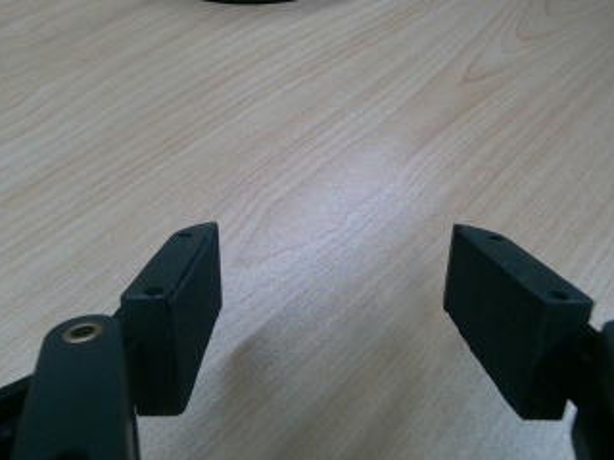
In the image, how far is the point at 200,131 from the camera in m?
0.162

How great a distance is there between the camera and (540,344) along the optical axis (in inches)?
2.71

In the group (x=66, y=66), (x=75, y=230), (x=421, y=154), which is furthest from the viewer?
(x=66, y=66)

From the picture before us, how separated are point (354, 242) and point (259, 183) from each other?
0.040 meters

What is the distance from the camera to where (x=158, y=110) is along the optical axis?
0.169m

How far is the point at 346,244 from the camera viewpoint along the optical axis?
134mm

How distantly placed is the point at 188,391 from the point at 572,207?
13.8cm

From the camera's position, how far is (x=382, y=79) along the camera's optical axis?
182 millimetres

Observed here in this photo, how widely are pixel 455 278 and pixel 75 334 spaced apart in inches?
3.02

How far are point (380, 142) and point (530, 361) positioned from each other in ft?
0.347

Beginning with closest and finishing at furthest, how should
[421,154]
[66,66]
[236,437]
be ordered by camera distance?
[236,437]
[421,154]
[66,66]

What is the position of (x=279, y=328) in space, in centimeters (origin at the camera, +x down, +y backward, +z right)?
(2.8, -11.8, -0.8)

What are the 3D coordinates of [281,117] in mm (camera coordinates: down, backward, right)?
(-45, -167, -11)

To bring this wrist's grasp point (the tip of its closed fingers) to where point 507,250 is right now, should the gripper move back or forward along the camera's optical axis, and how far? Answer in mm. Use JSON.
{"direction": "back", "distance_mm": 29}

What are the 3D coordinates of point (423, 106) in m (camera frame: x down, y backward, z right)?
(-0.051, -0.172, 0.048)

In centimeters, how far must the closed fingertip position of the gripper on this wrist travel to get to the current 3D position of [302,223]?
2.9

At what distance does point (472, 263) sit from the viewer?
88 millimetres

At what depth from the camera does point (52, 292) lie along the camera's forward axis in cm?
12.2

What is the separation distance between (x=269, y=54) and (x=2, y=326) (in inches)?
5.91

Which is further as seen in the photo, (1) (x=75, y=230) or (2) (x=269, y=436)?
(1) (x=75, y=230)

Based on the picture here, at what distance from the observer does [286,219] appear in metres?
0.139

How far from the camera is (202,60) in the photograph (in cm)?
18.8

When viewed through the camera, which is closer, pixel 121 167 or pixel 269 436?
pixel 269 436

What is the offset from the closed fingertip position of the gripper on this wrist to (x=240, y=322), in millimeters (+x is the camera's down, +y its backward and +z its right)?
(20, -6, -26)

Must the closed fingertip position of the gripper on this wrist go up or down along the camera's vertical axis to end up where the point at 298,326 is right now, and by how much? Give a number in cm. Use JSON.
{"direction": "down", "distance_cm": 2.1}

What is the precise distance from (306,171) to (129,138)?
0.071m

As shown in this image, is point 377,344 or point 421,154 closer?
point 377,344
